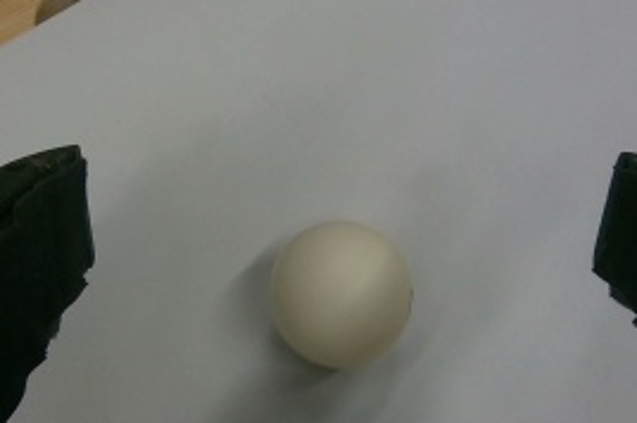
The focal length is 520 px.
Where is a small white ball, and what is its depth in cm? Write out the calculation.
Pixel: (341, 288)
Edges: (342, 222), (342, 367)
Size in the image = 367 - 222 = 145 px
Physical size ≈ 3.8 cm
Distance = focal length × physical size / size in the image = 520 × 3.8 / 145 = 13.6 cm
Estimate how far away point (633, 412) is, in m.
0.15
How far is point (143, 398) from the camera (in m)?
0.15
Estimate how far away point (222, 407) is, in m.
0.15
